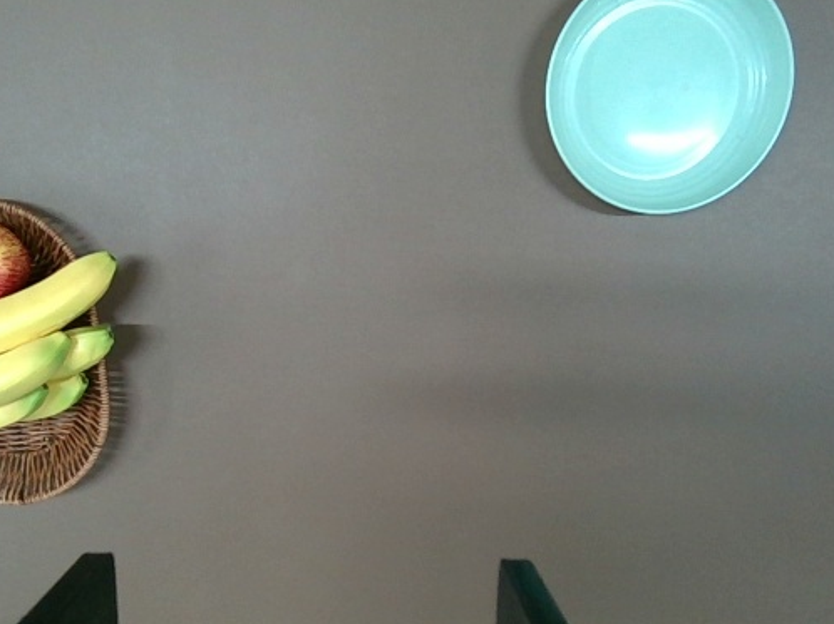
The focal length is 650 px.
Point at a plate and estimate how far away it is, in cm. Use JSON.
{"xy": [669, 91], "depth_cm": 53.9}
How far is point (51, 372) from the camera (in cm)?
51.8
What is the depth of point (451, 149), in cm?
55.5
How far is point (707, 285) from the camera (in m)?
0.575
